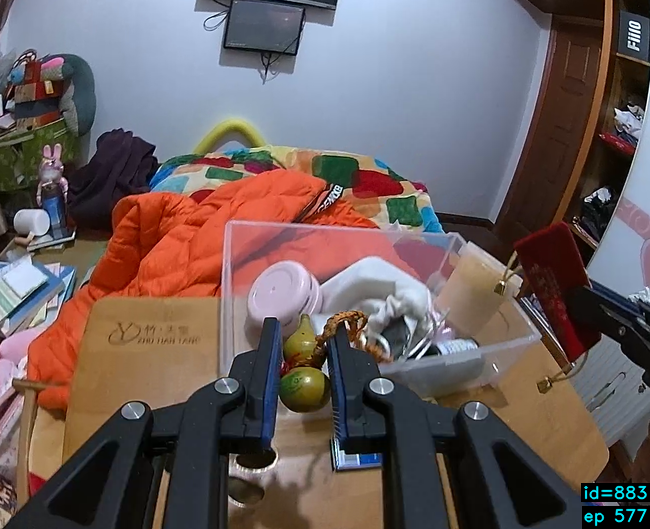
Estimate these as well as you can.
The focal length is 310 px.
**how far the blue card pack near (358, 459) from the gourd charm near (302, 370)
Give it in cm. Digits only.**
13.2

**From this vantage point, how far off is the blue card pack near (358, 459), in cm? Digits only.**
18.3

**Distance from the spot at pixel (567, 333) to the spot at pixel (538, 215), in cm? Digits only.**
234.4

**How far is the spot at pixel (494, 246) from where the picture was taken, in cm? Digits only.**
225.7

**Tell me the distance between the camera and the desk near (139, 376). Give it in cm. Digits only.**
20.0

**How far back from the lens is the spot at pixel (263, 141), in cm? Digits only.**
167.5

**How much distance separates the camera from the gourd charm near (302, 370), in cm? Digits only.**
10.1

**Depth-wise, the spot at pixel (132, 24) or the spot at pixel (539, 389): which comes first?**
spot at pixel (539, 389)

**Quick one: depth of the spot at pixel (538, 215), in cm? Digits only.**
191.4

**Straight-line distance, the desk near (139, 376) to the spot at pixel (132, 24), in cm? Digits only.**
181.6

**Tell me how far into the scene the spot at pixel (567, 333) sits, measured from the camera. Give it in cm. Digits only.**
13.9

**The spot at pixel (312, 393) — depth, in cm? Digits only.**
9.7

